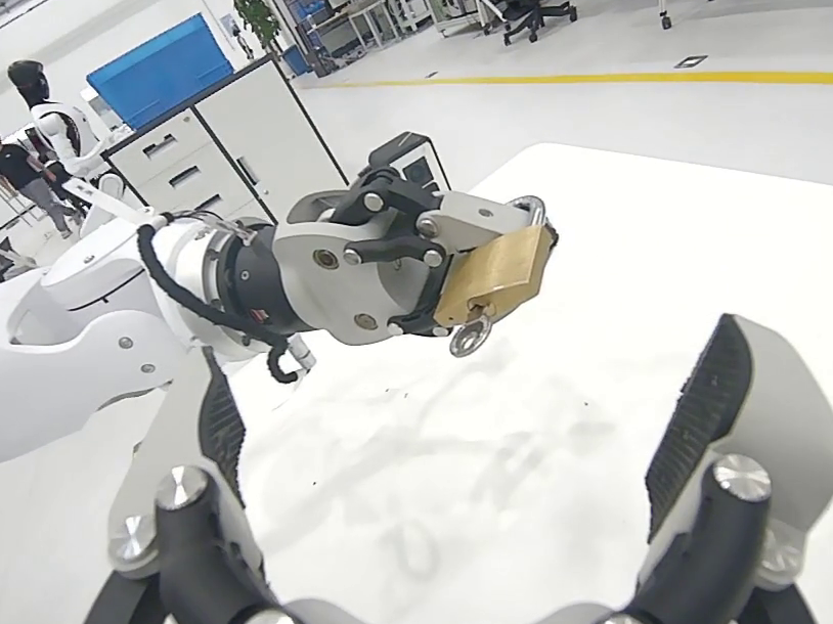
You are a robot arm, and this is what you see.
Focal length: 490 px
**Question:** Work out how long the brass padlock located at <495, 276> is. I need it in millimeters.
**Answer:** 53

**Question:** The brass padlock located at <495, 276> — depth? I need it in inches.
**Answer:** 7.6

